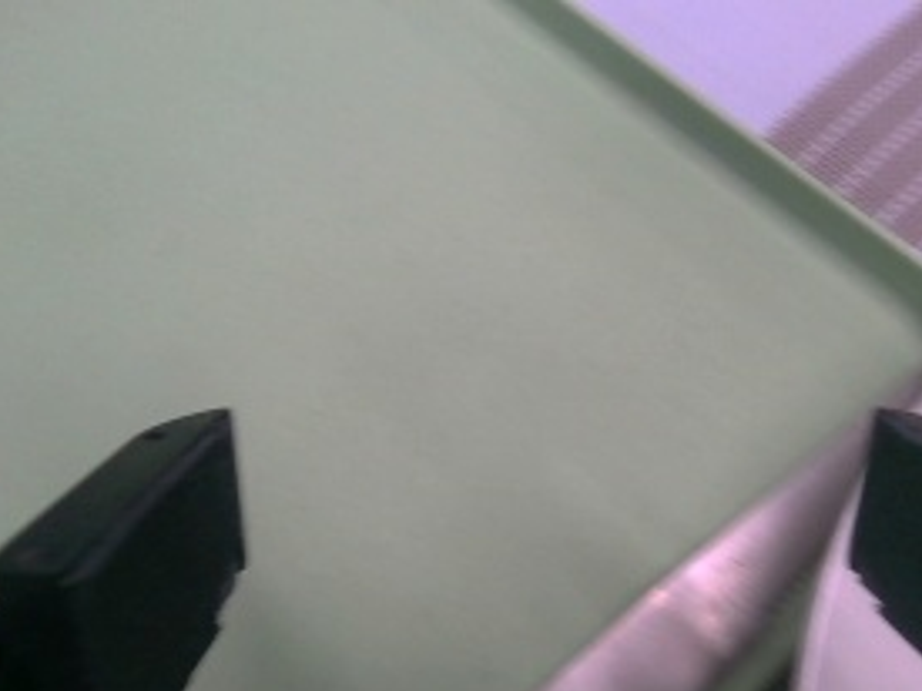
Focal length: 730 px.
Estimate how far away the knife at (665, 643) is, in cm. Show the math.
Actual size ≈ 2.3 cm
Edge pixels: (631, 604), (705, 690)
Size in the image = sqrt((705 - 631)^2 + (690 - 604)^2) = 113 px
Distance from the camera = focal length * actual size / size in the image = 730 * 2.3 / 113 = 14.9 cm
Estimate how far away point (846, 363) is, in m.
0.173
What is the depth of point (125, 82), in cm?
22.5
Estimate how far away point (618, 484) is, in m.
0.168
